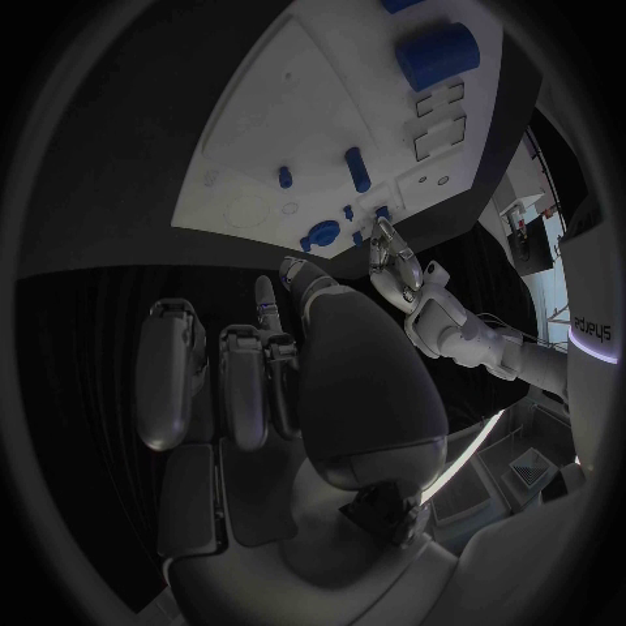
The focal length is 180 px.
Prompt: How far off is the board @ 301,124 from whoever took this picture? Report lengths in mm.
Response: 112

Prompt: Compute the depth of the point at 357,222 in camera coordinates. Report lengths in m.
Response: 0.325

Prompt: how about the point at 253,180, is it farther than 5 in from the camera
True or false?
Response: true

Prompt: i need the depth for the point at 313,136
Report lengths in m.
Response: 0.125

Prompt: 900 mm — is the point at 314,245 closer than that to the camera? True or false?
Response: true

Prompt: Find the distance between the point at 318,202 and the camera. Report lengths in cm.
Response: 24.1

